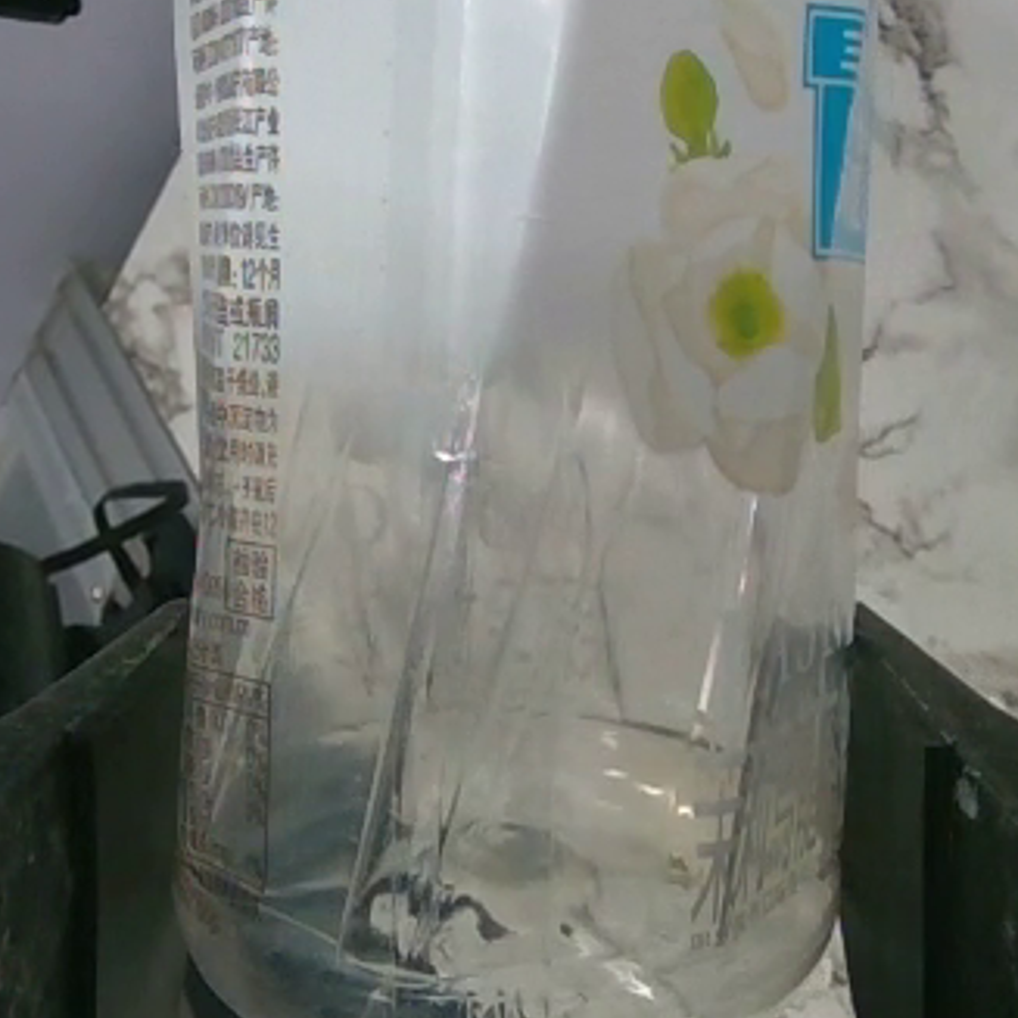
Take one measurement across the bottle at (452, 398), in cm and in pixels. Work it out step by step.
Actual span: about 5.1 cm
Edges: (203, 398), (857, 398)
Apparent span = 857 - 203 = 654 px
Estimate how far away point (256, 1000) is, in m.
0.104
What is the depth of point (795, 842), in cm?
11.0
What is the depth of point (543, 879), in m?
0.101
